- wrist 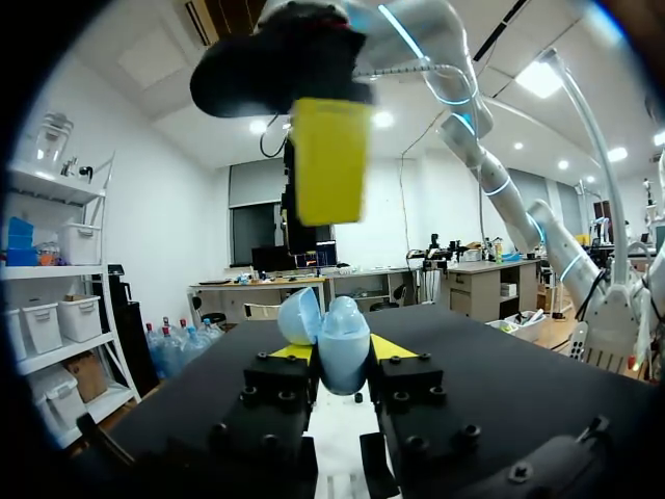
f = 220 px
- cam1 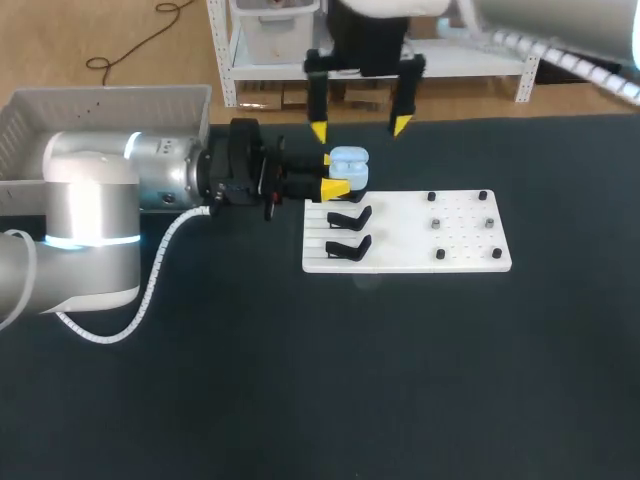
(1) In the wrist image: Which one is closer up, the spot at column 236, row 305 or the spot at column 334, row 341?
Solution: the spot at column 334, row 341
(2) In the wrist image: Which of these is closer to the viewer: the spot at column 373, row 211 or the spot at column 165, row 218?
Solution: the spot at column 165, row 218
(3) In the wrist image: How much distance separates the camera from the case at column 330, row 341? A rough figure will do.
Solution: roughly 8 cm
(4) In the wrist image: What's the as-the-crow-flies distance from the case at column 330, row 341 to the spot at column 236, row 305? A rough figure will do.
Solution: roughly 299 cm
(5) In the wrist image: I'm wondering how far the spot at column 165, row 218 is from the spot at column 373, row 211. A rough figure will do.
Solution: roughly 262 cm
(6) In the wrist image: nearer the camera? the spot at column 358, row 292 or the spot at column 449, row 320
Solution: the spot at column 449, row 320
